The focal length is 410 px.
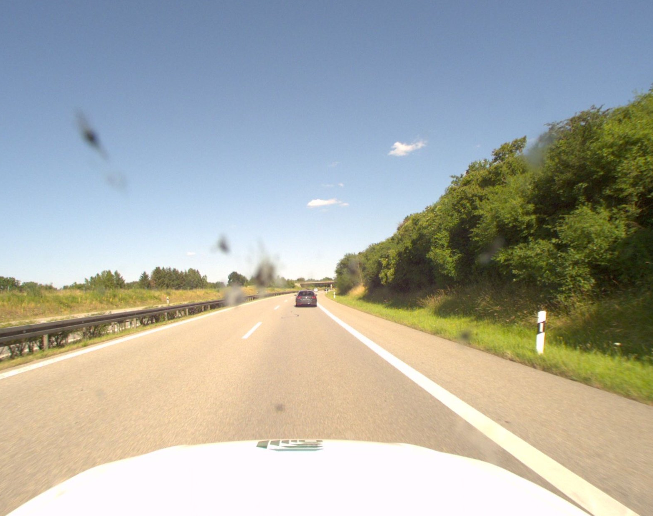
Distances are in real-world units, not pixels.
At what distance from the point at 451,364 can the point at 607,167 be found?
9.62 m

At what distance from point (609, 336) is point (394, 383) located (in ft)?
26.6

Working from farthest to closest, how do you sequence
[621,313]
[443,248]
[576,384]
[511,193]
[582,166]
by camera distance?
[443,248] > [511,193] > [582,166] > [621,313] > [576,384]

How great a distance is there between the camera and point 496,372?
24.1 ft

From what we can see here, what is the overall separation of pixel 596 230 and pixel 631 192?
249 cm

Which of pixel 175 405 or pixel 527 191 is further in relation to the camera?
pixel 527 191

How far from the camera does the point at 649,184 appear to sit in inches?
529

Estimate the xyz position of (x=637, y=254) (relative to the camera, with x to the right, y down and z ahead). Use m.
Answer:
(8.56, -0.04, 12.36)

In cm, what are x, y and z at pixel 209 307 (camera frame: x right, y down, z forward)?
(-899, 373, 2970)

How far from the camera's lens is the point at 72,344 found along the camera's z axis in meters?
11.4

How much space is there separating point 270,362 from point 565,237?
33.6ft

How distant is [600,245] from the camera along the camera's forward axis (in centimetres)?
1284

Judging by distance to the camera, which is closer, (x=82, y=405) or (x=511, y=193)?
(x=82, y=405)

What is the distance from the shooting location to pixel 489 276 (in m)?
20.9

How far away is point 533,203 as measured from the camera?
52.4ft

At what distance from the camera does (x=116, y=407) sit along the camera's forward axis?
4.73 m

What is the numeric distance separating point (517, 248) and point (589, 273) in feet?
10.9

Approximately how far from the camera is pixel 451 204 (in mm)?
24742

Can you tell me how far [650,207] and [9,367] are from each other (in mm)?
17962

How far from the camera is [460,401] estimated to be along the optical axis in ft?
17.8

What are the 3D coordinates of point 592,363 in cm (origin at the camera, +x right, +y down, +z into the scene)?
(448, 180, 736)

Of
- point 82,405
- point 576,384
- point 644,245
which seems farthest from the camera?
point 644,245

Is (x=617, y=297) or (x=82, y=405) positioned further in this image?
(x=617, y=297)
